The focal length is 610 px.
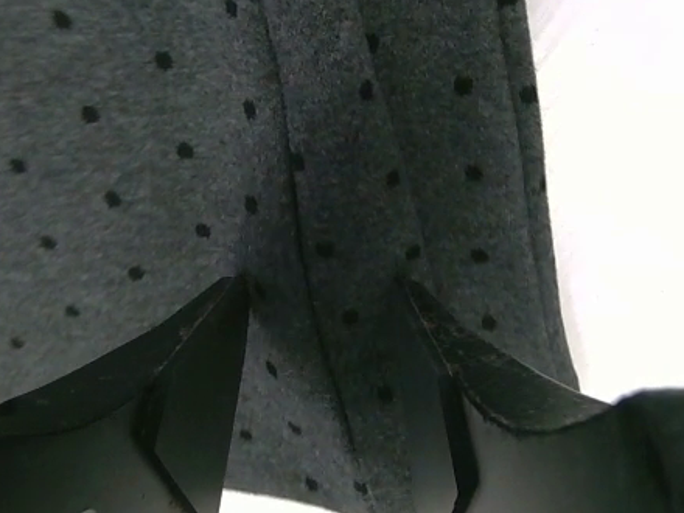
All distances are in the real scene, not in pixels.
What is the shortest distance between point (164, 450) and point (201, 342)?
0.024m

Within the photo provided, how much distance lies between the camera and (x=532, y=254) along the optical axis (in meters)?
0.144

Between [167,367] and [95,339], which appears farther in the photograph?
[95,339]

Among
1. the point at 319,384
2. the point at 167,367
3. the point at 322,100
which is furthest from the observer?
the point at 319,384

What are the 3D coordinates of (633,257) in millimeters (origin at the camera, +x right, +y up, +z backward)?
(72, 0, -151)

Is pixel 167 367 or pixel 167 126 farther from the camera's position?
pixel 167 126

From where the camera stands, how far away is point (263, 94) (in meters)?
0.126

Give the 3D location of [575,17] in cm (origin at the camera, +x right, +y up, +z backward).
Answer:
(4.9, 5.0, -12.3)

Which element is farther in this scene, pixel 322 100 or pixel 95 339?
pixel 95 339

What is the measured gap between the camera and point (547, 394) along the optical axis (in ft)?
0.260

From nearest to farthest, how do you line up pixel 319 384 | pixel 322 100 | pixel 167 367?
pixel 167 367, pixel 322 100, pixel 319 384

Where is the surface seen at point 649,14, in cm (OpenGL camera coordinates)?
(6.3, 5.0, -12.2)

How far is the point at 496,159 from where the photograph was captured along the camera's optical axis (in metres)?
0.131

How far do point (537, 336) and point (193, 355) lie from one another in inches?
3.51

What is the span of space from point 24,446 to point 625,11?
12.9 centimetres

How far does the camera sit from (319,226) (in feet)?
0.451

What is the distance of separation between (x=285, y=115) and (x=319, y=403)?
0.075m

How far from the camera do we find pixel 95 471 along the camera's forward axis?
0.066 m

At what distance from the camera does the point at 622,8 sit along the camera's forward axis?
0.399 feet

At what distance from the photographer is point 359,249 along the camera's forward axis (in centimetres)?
14.1

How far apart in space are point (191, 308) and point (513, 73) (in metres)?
0.081

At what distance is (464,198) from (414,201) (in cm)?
1.1

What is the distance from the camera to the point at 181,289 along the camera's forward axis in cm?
15.4
